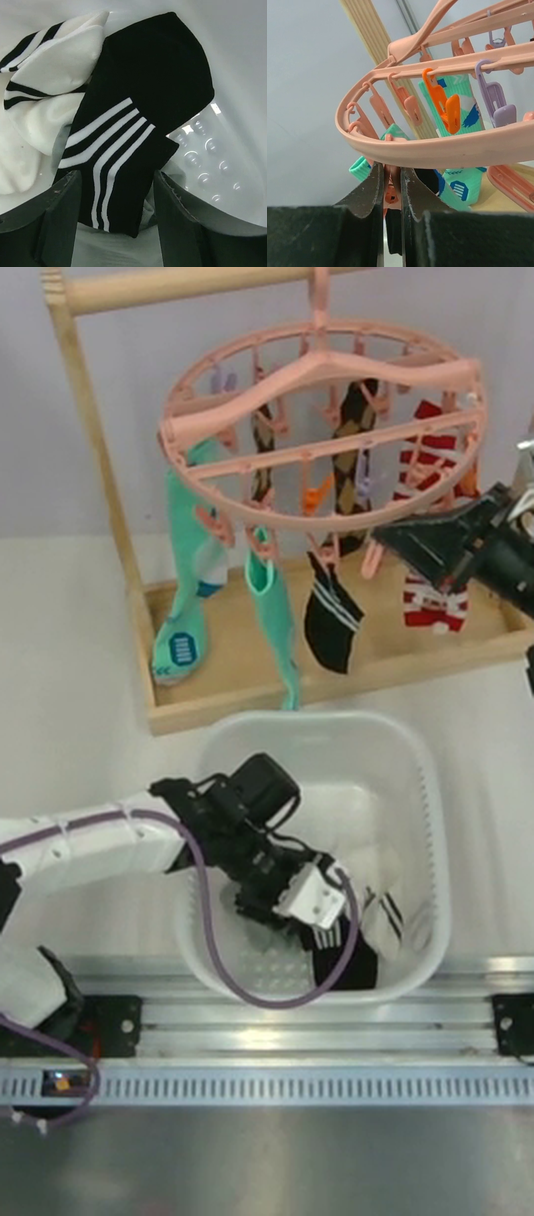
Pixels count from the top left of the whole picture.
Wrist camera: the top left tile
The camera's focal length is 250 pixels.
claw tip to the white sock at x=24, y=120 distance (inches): 2.9
